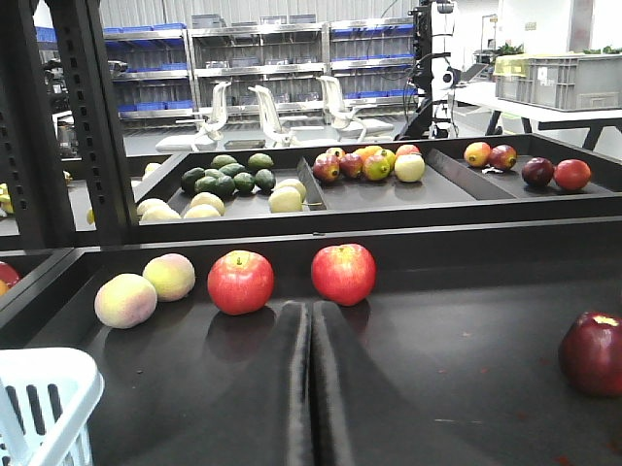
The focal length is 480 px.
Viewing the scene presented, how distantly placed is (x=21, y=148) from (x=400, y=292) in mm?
655

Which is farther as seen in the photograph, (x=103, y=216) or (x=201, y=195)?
(x=201, y=195)

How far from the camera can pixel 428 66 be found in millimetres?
2270

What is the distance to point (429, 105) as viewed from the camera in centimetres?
237.8

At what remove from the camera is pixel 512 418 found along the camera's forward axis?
0.487 metres

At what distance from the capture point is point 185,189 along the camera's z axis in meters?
1.342

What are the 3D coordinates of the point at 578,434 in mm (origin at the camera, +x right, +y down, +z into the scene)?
(259, 208, 463)

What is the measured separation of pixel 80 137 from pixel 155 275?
259mm

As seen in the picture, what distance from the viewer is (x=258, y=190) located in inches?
53.38

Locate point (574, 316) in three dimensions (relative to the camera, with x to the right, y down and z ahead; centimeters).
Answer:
(36.5, 13.6, 66.2)

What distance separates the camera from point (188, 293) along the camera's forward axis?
0.792 metres

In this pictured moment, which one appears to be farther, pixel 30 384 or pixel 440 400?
pixel 440 400

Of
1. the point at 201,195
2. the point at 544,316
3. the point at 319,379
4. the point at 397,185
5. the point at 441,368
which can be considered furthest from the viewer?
the point at 397,185

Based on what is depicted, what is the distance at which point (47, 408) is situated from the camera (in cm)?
38.0

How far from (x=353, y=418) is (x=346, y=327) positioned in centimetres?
3.4

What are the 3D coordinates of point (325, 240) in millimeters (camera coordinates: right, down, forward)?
(29, 38, 808)

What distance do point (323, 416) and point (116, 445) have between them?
484 mm

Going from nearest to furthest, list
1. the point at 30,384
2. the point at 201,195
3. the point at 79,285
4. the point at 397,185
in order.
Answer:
the point at 30,384 < the point at 79,285 < the point at 201,195 < the point at 397,185

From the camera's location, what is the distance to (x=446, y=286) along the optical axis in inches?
30.18

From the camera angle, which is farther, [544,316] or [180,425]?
[544,316]

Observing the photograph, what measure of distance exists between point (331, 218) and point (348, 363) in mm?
826

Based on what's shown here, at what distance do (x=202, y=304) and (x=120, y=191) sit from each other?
0.255 m

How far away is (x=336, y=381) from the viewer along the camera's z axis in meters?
0.081
